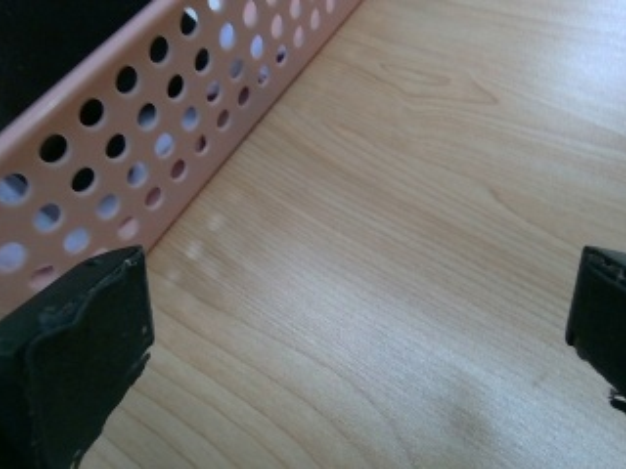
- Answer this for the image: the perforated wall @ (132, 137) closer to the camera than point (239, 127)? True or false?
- true
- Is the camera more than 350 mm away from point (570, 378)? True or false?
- false
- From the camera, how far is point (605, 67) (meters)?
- 0.205 m
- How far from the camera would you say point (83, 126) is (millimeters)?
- 124 mm
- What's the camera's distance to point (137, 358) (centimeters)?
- 8.2 cm
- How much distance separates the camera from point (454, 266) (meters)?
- 0.165 m
